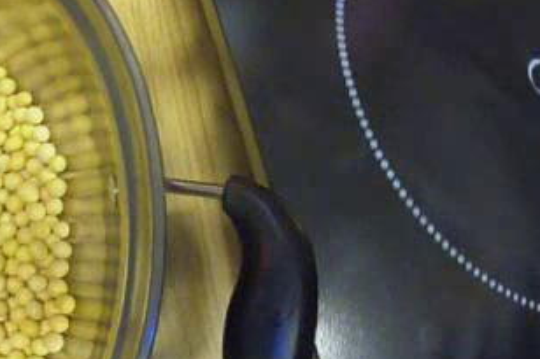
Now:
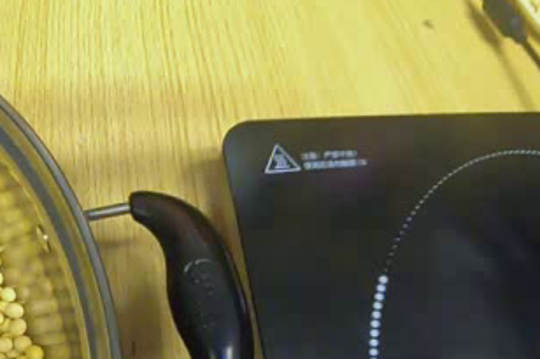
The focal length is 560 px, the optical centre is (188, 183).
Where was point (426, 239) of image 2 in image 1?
out of view
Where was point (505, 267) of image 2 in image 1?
out of view
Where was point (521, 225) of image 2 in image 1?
out of view
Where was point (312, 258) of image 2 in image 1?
out of view
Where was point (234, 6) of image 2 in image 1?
out of view
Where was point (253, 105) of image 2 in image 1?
out of view
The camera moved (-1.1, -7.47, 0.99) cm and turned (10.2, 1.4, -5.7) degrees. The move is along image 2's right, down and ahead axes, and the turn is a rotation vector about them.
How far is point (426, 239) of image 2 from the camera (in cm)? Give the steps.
In image 1: out of view, so can't triangulate
Depth ≈ 18.8 cm
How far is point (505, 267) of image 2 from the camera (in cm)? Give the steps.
In image 1: out of view, so can't triangulate
Depth ≈ 18.5 cm
